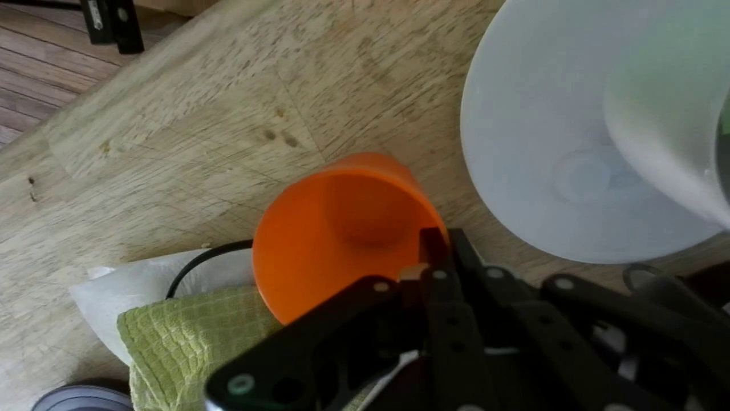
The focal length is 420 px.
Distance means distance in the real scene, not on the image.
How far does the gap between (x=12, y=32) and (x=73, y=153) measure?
51.19 inches

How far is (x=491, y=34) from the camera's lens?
215mm

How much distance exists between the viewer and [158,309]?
0.908ft

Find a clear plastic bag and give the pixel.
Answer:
(136, 285)

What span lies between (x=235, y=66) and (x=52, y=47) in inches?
51.09

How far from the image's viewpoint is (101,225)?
0.296 meters

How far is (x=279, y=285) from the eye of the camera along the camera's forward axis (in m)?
0.180

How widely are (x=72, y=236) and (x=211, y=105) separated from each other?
15.2cm

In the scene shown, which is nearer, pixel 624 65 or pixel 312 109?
pixel 624 65

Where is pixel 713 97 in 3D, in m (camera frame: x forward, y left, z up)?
(0.121, -0.100, 0.032)

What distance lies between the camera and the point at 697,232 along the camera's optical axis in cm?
23.4

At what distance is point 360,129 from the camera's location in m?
0.252

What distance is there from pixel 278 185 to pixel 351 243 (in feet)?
0.255

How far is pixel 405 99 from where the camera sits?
243 millimetres

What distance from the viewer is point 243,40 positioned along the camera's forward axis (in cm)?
24.1

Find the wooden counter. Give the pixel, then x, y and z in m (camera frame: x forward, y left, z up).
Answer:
(228, 143), at (0.265, 0.088, 0.041)

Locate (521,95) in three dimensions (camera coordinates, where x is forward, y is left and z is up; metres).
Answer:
(0.225, -0.082, 0.061)

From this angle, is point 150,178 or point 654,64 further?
point 150,178

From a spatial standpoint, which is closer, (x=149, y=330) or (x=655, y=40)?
(x=655, y=40)

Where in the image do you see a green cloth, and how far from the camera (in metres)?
[194,337], 0.266 metres

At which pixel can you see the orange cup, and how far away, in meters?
(330, 234), 0.217 meters
